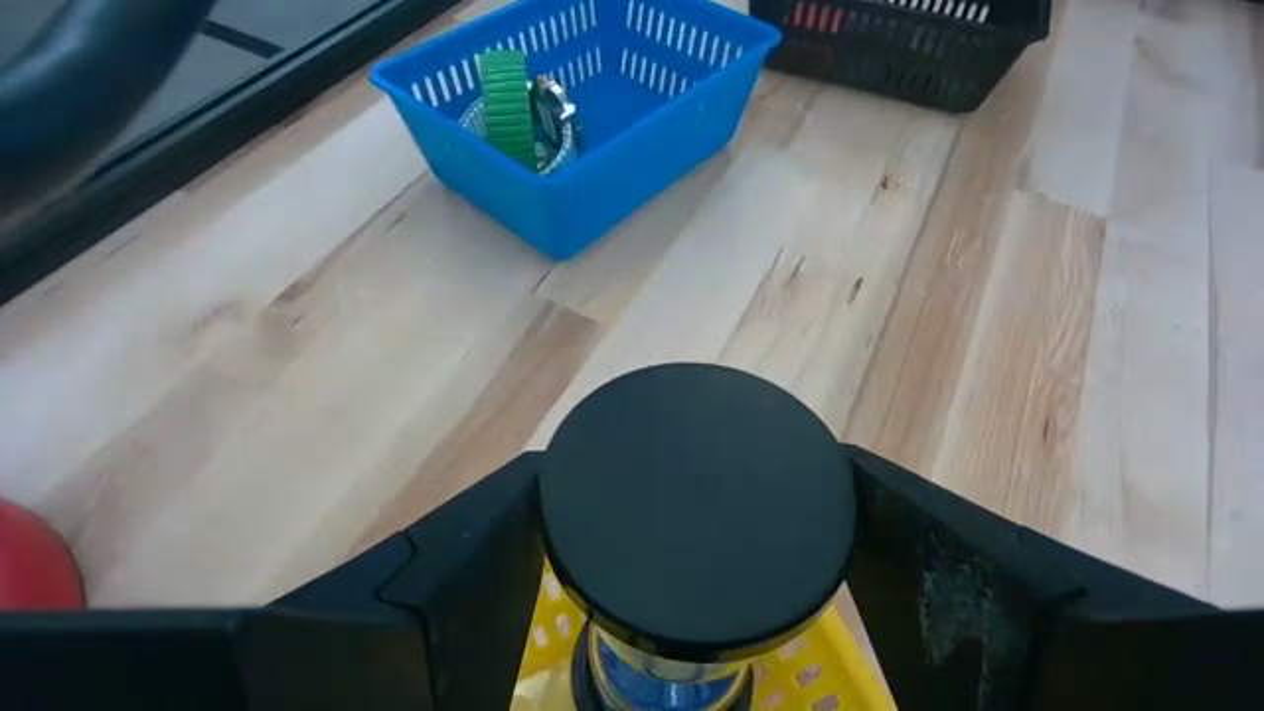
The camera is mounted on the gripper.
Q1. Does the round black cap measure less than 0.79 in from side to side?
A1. no

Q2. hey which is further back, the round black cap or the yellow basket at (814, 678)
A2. the yellow basket

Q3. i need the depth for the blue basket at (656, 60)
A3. 13.4 in

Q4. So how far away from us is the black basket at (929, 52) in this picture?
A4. 12.9 in

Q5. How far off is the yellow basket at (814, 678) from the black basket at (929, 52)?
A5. 12.5 in

